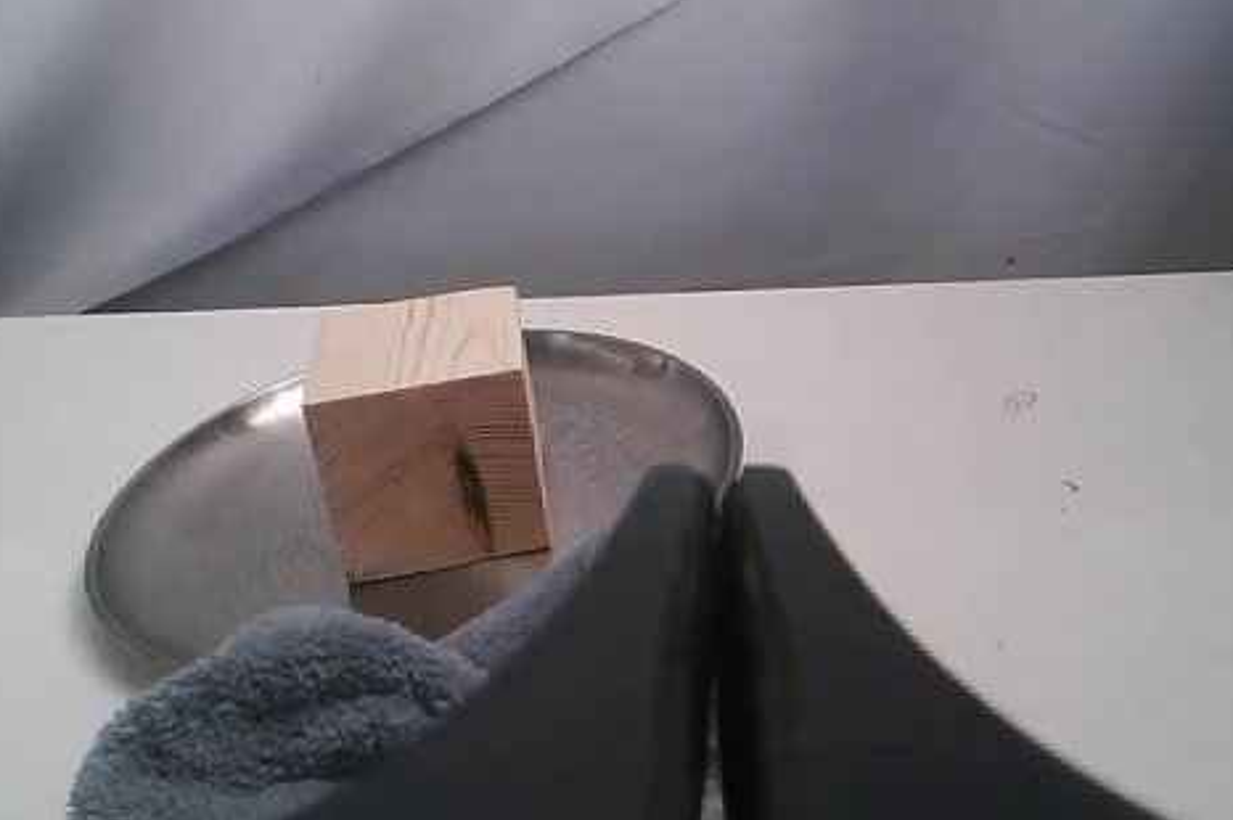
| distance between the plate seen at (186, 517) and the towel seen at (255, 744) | 30.0 centimetres. |
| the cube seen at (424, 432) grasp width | 8.0 centimetres. |
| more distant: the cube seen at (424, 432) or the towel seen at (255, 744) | The cube. |
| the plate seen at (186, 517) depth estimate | 55.5 centimetres. |
